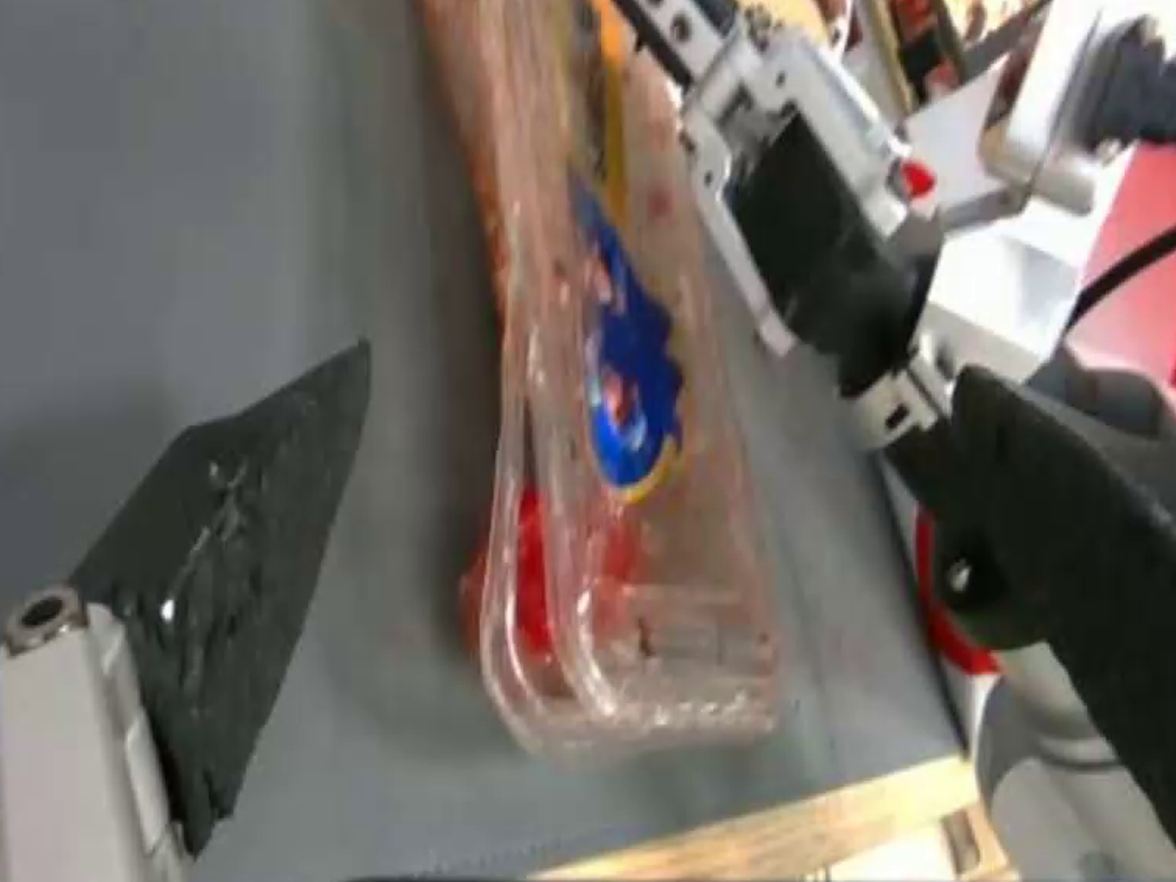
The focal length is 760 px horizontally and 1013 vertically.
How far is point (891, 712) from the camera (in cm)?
34.1
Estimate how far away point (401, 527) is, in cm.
16.3
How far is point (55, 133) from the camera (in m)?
0.129
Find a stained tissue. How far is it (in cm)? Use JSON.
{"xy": [204, 564], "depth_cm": 8.4}
